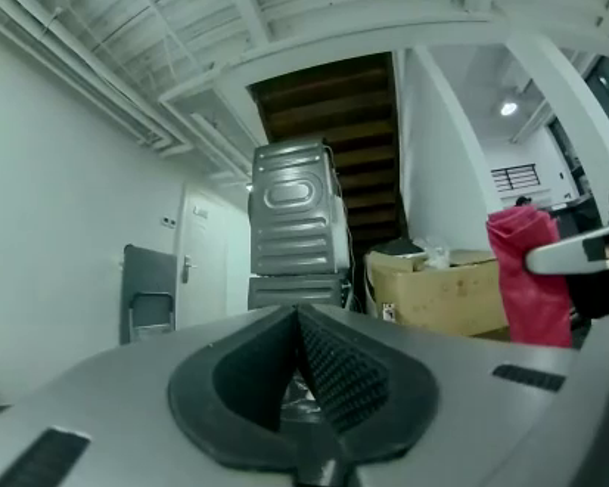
At what distance from the camera does the surface at (310, 194) appear in m? Just the number. 1.22
For the surface at (372, 133) and the surface at (235, 267), whose distance to the camera is larger? surface at (235, 267)
What's the length of the vector from the surface at (193, 136) to the surface at (344, 176) in m? Just the number. 1.74
What distance is the surface at (257, 56) from the camera at in m? Just the number. 1.22
How far is the surface at (310, 194) to the surface at (204, 173) in m? Just the number. 2.39
From where this photo was taken, how far away is the surface at (204, 173) in m? Just the number. 2.94
Looking at this photo, what's the depth of the surface at (344, 176) in m? Just the number. 2.31
